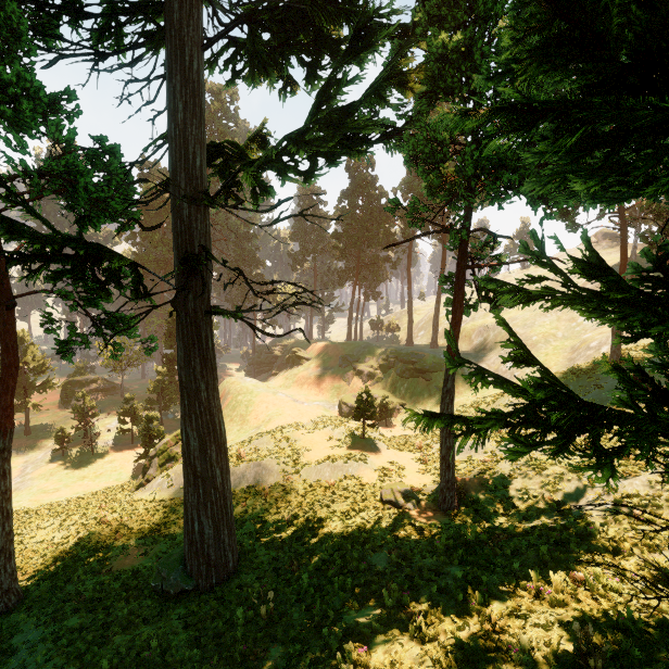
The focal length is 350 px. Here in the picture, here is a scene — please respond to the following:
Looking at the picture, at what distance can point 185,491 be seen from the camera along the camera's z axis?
13.2 metres

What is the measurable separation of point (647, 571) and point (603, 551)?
140 cm

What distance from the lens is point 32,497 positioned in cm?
2988

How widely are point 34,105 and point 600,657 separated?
21.3 metres

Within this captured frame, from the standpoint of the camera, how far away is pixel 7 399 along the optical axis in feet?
46.8

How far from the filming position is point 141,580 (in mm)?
14235

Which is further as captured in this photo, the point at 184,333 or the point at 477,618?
the point at 184,333

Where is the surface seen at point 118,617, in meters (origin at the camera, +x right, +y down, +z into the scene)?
(-7.51, 9.84, 11.98)

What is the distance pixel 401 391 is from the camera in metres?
43.3

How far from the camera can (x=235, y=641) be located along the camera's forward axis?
9.32 metres

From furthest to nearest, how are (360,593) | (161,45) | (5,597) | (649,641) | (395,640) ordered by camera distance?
1. (5,597)
2. (161,45)
3. (360,593)
4. (395,640)
5. (649,641)

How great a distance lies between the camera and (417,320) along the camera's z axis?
70.9m

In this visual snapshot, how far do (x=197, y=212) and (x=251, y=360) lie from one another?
60187mm

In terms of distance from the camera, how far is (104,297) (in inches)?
630

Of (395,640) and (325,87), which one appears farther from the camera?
(325,87)

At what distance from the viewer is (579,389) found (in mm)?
26444

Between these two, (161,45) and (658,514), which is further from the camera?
(161,45)

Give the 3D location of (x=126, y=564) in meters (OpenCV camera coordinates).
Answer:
(-9.40, 10.37, 15.55)

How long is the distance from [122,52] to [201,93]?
3.39 meters

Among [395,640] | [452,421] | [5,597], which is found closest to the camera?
[452,421]

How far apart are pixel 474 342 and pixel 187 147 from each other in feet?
153

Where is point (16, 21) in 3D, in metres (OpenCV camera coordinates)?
(-9.48, -9.34, 10.29)

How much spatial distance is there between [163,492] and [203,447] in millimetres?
14644
